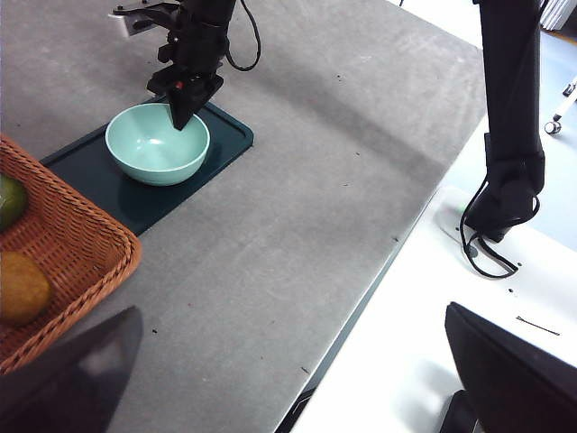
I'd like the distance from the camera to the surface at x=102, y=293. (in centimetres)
Roughly 37.3 centimeters from the viewpoint.

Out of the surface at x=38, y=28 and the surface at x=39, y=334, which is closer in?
The nearer one is the surface at x=39, y=334.

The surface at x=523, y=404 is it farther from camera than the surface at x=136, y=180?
No.

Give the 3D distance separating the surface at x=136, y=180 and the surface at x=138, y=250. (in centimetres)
Somewhere around 15.5 centimeters.

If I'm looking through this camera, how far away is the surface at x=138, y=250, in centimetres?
It's 40.7 centimeters away.

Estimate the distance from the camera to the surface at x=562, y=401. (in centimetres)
That's 7.5 centimeters.

